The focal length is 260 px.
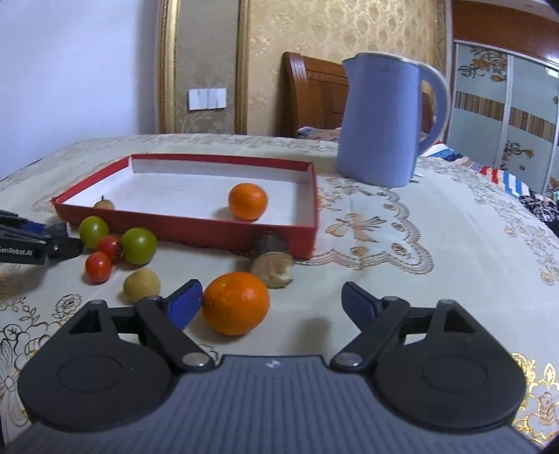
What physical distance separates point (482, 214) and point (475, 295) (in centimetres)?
25.1

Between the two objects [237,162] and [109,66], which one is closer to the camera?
[237,162]

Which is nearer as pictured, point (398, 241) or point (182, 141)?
point (398, 241)

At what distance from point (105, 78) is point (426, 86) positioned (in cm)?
267.6

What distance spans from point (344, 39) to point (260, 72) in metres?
0.695

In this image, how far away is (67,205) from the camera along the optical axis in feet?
0.784

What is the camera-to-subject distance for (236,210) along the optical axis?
28.0 cm

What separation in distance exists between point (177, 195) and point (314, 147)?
401 millimetres

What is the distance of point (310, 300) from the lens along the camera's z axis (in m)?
0.191

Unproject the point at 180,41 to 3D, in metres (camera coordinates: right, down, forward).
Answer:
(-0.379, -0.745, 0.846)

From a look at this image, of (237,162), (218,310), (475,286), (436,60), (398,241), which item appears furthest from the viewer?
(436,60)

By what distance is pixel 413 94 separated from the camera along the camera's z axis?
0.363m

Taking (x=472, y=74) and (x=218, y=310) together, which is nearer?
(x=218, y=310)

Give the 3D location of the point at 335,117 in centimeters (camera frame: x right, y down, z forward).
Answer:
(36.9, -59.8, 139.4)

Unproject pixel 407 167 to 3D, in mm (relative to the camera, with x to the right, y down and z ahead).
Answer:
(242, -96, 417)

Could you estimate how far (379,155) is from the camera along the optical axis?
406 mm

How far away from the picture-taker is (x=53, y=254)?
0.178m

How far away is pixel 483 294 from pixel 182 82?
3.782 feet

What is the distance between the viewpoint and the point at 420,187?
432 mm

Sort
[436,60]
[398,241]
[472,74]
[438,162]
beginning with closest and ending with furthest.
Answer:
[398,241]
[438,162]
[436,60]
[472,74]

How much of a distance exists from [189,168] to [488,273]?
450mm

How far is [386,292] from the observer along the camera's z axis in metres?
0.195

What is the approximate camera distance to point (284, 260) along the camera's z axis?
0.195 m
